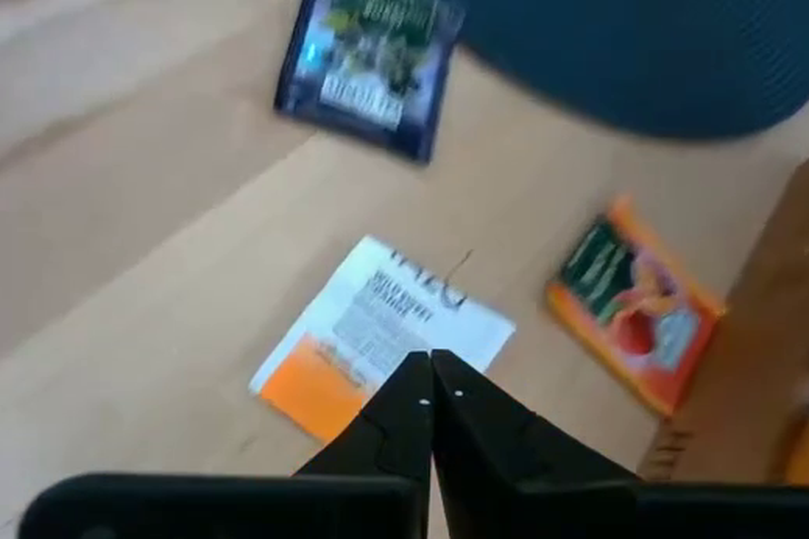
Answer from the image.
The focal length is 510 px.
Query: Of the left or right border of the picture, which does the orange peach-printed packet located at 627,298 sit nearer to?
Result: Right.
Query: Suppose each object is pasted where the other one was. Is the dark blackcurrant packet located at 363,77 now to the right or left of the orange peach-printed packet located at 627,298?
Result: Right.
